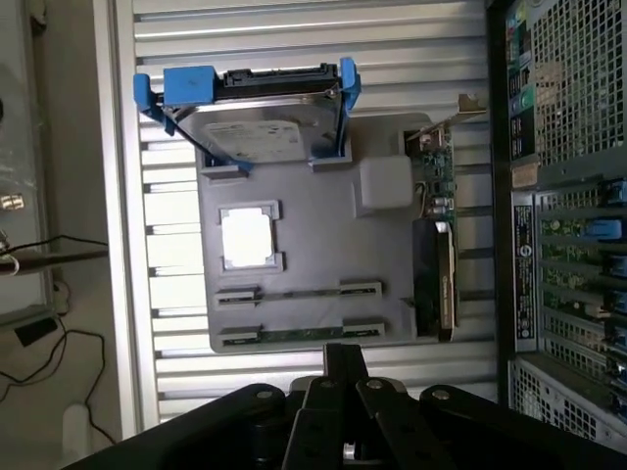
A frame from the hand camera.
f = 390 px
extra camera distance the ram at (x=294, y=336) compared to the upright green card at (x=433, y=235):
6.8 centimeters.
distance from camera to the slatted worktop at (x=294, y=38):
36.0 centimeters.
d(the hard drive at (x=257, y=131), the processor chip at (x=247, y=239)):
11.7 centimeters.
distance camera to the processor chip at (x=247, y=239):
34.2 centimeters.
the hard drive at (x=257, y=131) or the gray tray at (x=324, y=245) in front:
The hard drive.
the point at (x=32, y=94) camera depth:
110.6 centimeters.
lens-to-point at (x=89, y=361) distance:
123.9 centimeters.
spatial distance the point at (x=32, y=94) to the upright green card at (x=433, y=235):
129.0 centimeters.
